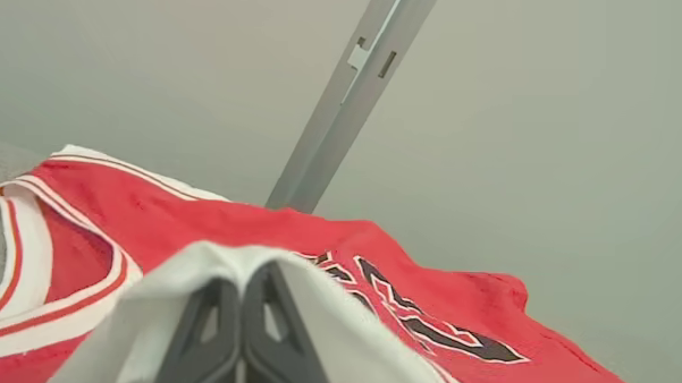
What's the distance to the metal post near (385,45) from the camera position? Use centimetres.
73.0cm
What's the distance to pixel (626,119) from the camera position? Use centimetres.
89.7cm
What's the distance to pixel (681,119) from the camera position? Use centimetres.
92.9cm
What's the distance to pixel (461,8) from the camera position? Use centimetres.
73.6cm
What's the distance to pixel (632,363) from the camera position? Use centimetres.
60.5cm
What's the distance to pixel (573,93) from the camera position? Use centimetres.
84.6cm
